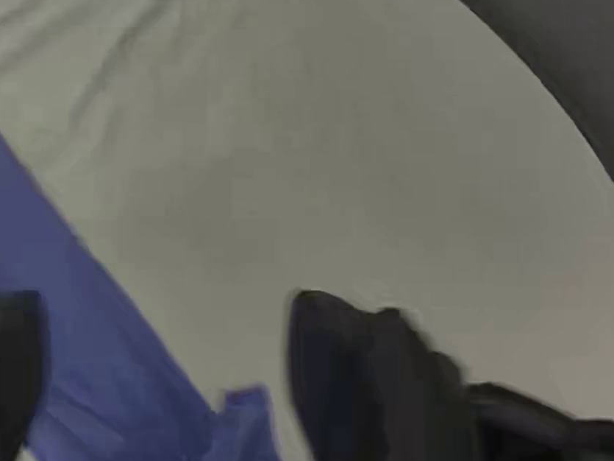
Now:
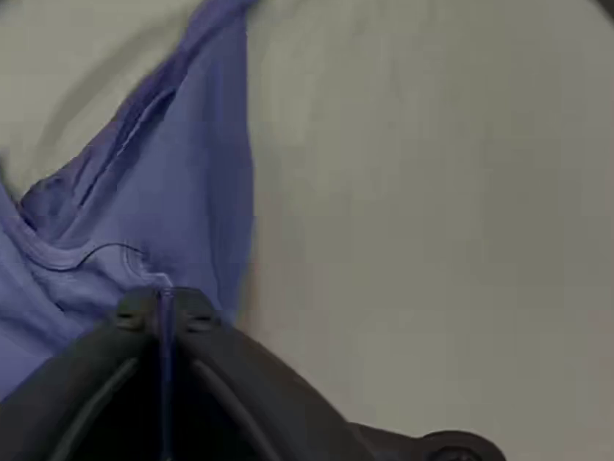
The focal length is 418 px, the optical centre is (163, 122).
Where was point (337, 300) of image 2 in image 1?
[98, 190]
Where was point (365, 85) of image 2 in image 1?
[150, 45]
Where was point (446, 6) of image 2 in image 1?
out of view
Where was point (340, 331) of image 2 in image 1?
[98, 210]
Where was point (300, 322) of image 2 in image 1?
[68, 205]
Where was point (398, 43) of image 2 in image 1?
[190, 12]
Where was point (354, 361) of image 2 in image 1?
[107, 230]
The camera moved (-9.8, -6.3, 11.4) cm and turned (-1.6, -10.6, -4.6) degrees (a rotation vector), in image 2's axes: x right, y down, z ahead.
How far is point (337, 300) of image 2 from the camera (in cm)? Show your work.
Same point in image 1: (98, 190)
Lens distortion: too large to triangulate
Estimated depth ~ 22.1 cm
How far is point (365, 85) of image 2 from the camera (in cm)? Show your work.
Same point in image 1: (150, 45)
Lens distortion: too large to triangulate
Estimated depth ~ 33.6 cm
